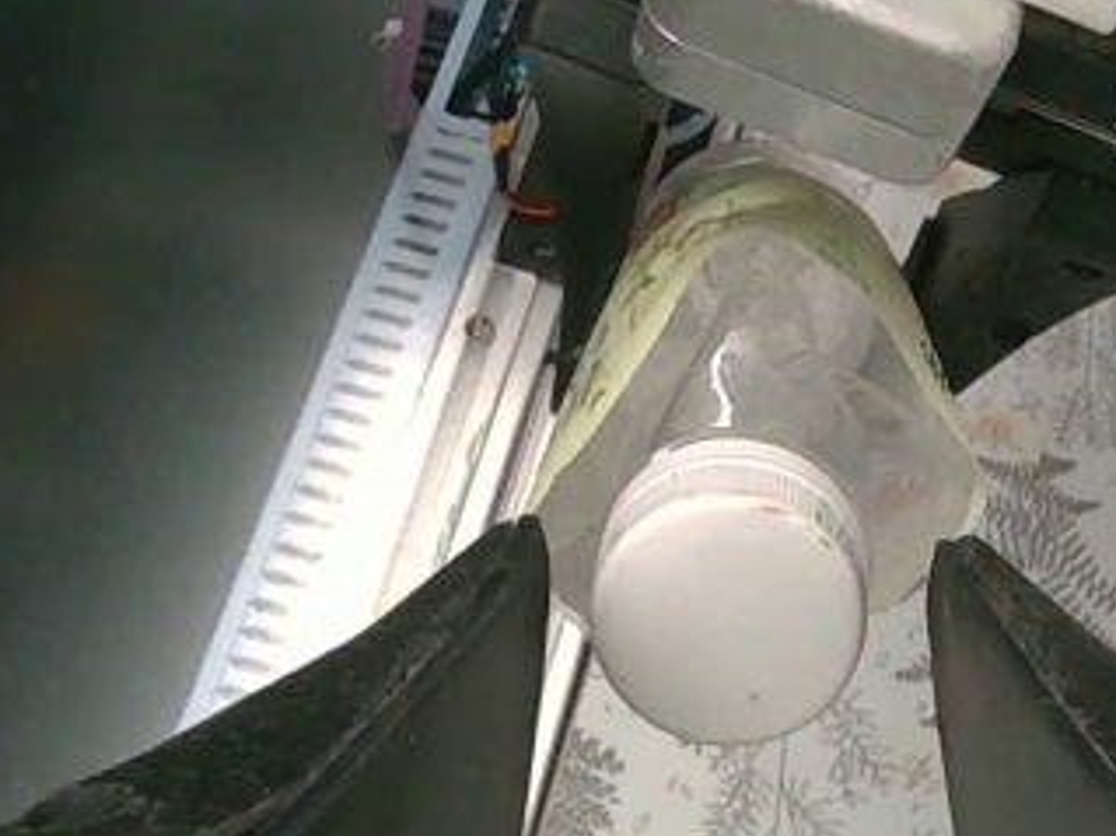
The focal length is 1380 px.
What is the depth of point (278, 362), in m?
0.536
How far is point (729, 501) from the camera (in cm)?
14.3
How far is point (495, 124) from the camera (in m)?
0.581
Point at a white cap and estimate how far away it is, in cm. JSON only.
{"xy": [732, 592], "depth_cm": 14.6}
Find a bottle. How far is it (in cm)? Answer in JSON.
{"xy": [757, 480], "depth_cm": 14.6}
